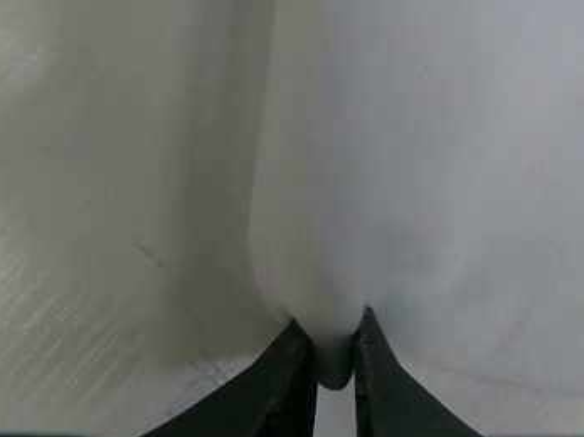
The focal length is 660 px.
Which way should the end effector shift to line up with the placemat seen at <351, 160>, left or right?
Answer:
Not found.
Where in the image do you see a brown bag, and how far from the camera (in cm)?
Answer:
Not found.
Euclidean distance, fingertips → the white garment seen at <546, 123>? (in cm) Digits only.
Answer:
6.5
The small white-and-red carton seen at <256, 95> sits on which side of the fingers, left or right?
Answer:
No small white-and-red carton in this image.
